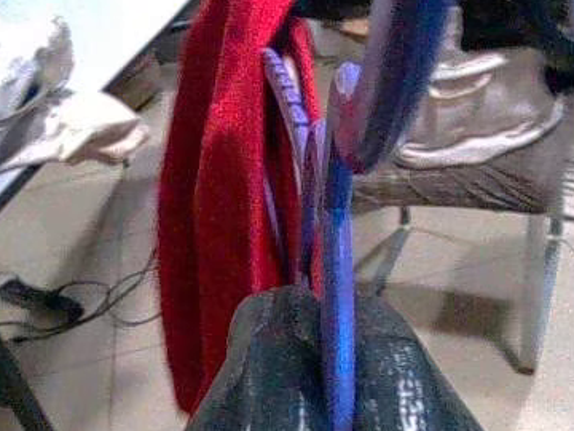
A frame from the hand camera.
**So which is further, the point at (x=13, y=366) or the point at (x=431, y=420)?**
The point at (x=13, y=366) is the more distant one.

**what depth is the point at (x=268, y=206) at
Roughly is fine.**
Estimated at 16 centimetres.

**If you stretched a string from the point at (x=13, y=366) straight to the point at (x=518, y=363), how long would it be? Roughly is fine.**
Estimated: 88 centimetres.

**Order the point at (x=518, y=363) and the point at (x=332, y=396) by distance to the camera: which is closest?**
Pretty sure it's the point at (x=332, y=396).

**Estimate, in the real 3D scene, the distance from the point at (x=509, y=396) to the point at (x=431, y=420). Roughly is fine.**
I get 119 centimetres.

